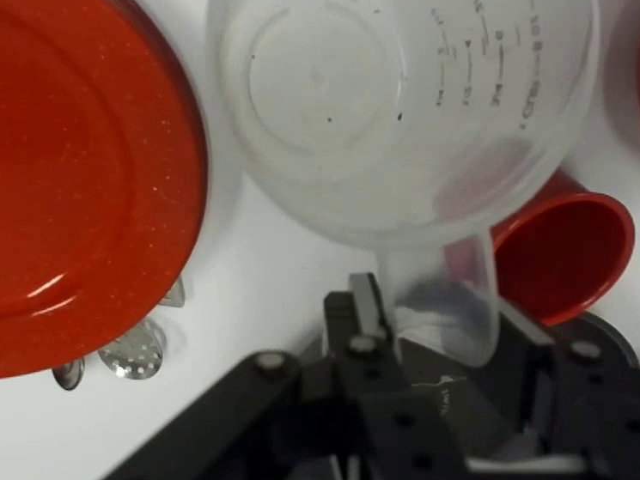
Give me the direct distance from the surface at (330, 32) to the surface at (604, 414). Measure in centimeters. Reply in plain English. The actual distance between the surface at (330, 32) and the surface at (604, 414) is close to 14.9 centimeters.
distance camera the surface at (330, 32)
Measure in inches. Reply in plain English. The range from the camera to the surface at (330, 32) is 8.1 inches.
